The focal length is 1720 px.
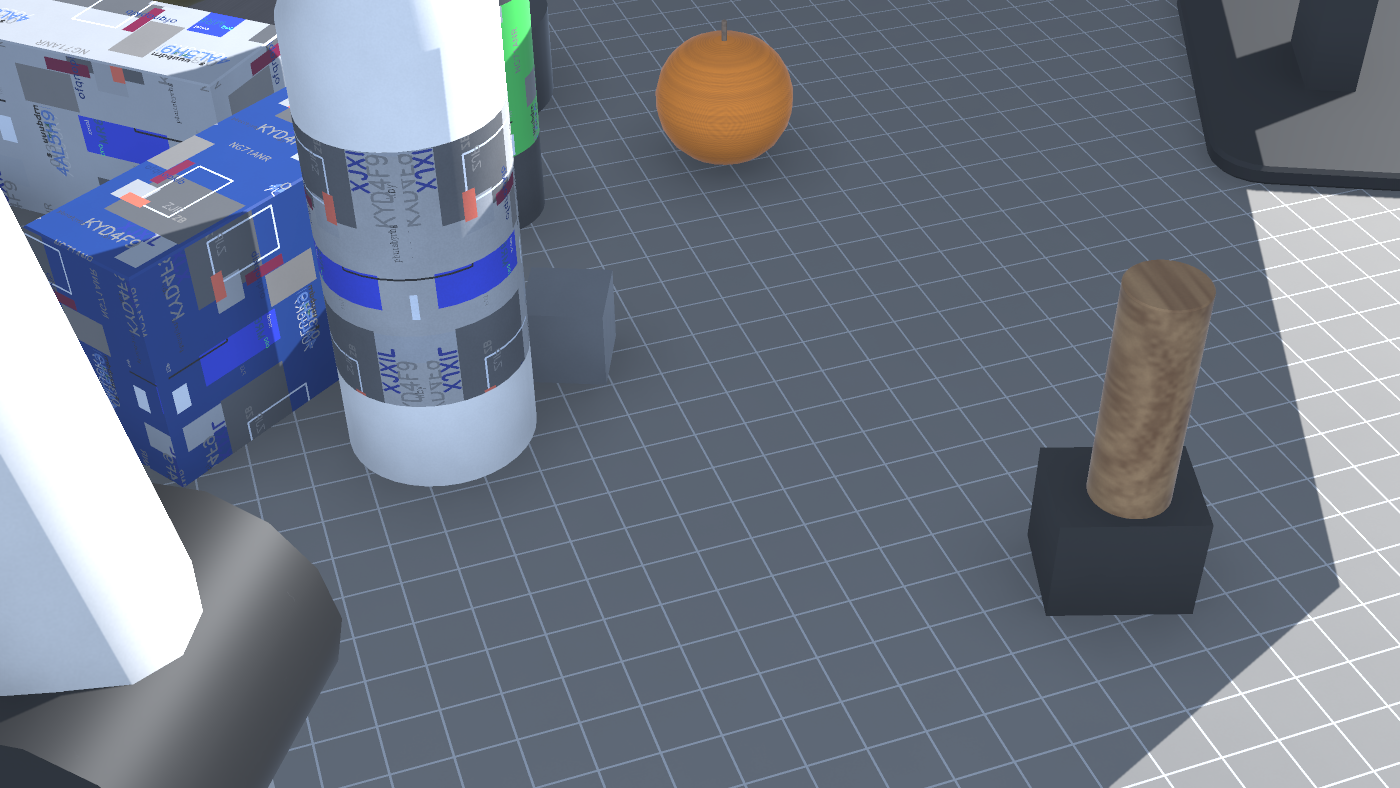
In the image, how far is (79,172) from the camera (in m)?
0.801

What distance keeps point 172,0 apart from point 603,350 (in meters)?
0.390

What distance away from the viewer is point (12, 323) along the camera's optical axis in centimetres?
31.3

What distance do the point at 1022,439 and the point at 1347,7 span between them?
337 millimetres

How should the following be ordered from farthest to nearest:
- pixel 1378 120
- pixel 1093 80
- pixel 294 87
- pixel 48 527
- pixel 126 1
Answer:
1. pixel 1093 80
2. pixel 1378 120
3. pixel 126 1
4. pixel 294 87
5. pixel 48 527

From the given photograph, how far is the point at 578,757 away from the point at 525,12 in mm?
351

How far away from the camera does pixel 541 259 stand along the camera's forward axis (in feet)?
2.607

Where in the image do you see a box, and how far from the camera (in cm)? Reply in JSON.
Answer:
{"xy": [197, 290], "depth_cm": 63.9}

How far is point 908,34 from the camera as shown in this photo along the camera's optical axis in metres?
0.968

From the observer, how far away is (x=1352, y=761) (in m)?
0.560

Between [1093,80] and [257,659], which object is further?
[1093,80]

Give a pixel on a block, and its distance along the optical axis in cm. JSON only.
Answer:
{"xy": [571, 324], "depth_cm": 70.2}

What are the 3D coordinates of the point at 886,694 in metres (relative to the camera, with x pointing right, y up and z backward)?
(0.064, -0.102, -0.585)

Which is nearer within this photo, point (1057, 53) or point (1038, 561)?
point (1038, 561)

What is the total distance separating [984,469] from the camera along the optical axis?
0.676m

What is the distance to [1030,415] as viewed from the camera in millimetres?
701

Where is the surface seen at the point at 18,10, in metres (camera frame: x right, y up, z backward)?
(-0.315, 0.177, -0.793)

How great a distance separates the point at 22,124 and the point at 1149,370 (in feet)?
1.754

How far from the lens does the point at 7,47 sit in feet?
2.528
